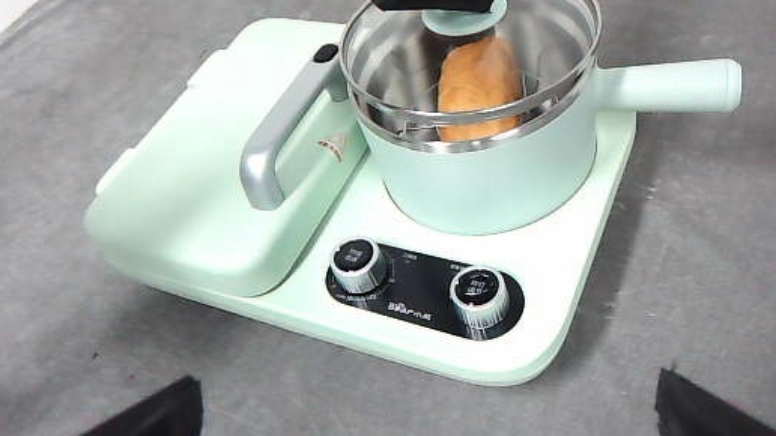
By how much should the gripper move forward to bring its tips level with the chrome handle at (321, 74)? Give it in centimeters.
37.4cm.
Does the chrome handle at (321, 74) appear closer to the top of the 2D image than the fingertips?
Yes.
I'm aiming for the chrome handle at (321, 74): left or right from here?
Left.
